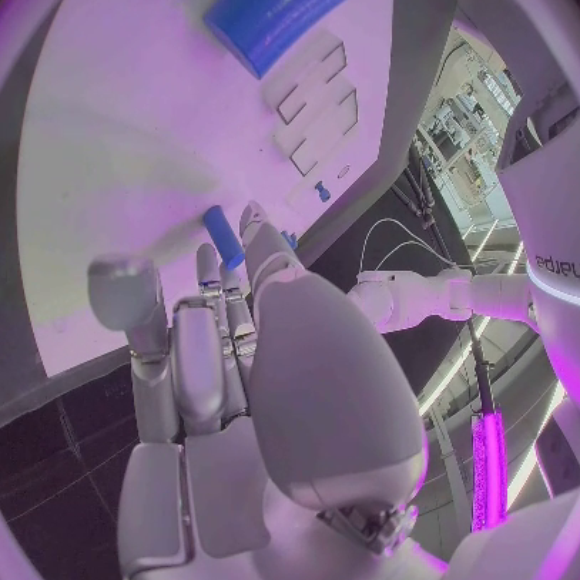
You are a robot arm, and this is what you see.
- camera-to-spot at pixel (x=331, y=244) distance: 73.5 centimeters.
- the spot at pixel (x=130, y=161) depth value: 7.1 centimeters.
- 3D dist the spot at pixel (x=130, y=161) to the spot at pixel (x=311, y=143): 12.7 centimeters.
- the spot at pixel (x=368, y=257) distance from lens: 72.3 centimeters.
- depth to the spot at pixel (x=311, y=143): 13.9 centimeters.
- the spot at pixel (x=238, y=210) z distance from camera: 17.6 centimeters.
